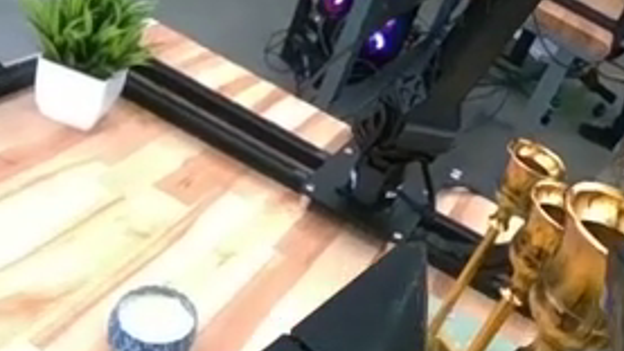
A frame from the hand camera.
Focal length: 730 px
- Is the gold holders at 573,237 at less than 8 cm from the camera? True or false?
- false
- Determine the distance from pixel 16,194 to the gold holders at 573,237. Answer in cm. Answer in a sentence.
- In the real scene, pixel 16,194 and the gold holders at 573,237 are separated by 66.0 cm, point to point.
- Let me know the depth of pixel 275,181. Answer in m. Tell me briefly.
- From the lens, pixel 275,181 is about 0.883 m away.
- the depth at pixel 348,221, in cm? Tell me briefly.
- The depth of pixel 348,221 is 84.6 cm.
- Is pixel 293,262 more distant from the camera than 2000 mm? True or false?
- false
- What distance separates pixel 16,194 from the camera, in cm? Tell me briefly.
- The camera sees pixel 16,194 at a depth of 72.7 cm.
